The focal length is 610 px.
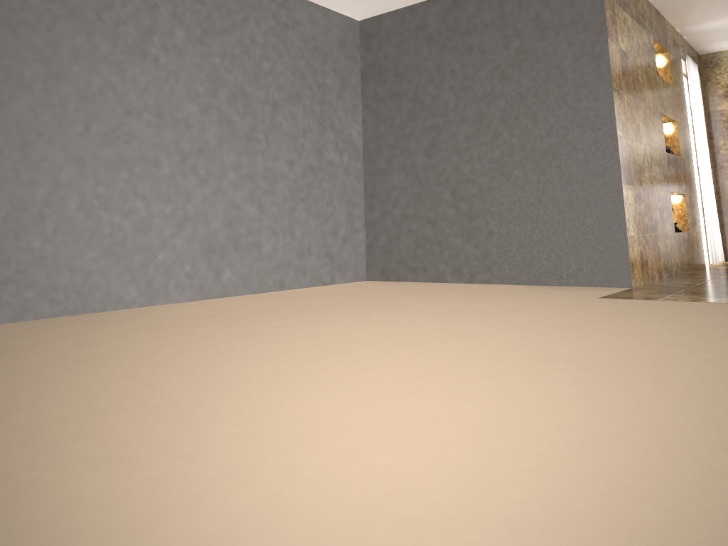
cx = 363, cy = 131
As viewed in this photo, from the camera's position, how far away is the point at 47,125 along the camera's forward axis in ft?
11.7

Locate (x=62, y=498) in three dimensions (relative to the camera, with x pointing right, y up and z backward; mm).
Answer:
(-484, -590, -988)

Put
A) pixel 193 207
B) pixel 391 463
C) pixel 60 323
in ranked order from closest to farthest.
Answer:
pixel 391 463
pixel 60 323
pixel 193 207

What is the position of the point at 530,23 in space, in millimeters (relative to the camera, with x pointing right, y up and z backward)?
(1329, 864, -4919)

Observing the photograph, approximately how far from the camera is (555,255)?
4578 millimetres

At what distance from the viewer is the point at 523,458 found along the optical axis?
1.10m

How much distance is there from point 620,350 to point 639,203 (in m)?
2.83

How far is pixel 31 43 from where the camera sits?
3548 mm

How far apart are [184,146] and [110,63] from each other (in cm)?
74

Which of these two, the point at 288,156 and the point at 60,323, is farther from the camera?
the point at 288,156

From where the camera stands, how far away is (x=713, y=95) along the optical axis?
7.45 m

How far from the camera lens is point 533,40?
4.88 meters

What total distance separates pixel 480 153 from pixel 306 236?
5.25 ft

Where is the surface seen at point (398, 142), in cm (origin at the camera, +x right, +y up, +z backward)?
(31, -10, -560)

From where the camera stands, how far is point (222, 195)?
14.7 feet

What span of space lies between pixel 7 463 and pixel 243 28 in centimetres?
398

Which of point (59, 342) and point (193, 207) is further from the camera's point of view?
point (193, 207)

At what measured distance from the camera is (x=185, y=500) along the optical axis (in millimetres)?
969

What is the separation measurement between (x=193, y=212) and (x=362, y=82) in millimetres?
2294

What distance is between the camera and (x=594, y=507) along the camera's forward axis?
904 mm

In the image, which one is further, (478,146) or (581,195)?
(478,146)

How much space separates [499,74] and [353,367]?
11.6ft

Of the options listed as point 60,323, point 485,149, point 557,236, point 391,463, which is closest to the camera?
point 391,463
